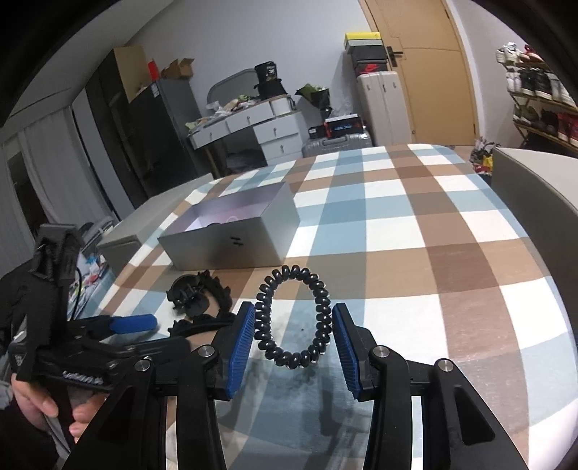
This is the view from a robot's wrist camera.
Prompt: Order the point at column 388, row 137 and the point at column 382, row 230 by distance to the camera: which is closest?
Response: The point at column 382, row 230.

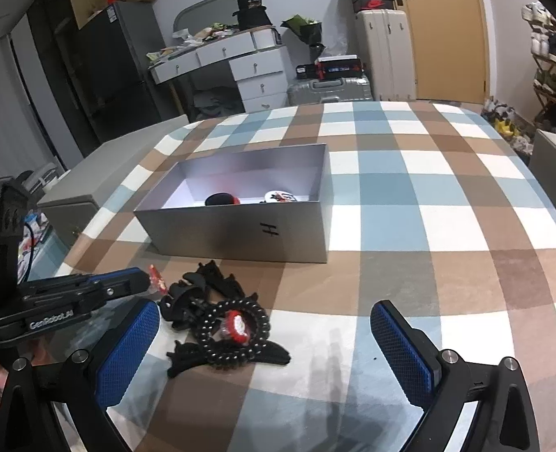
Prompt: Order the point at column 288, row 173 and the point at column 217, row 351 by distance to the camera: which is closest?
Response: The point at column 217, row 351.

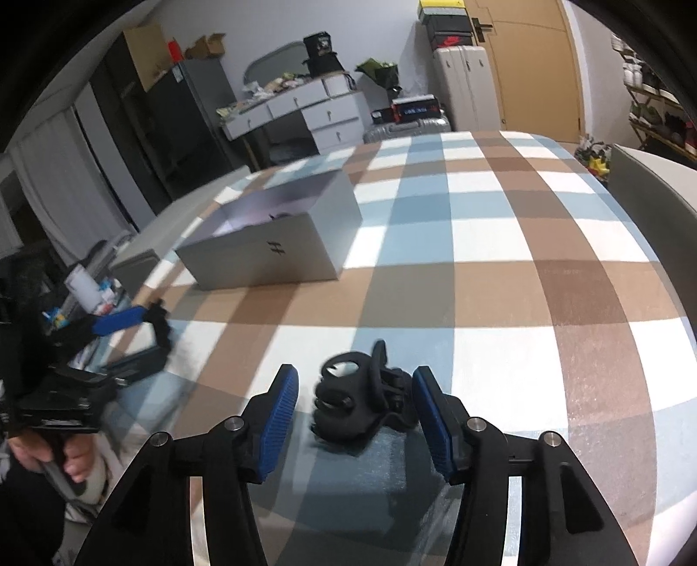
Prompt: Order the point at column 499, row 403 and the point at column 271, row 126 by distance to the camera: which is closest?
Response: The point at column 499, row 403.

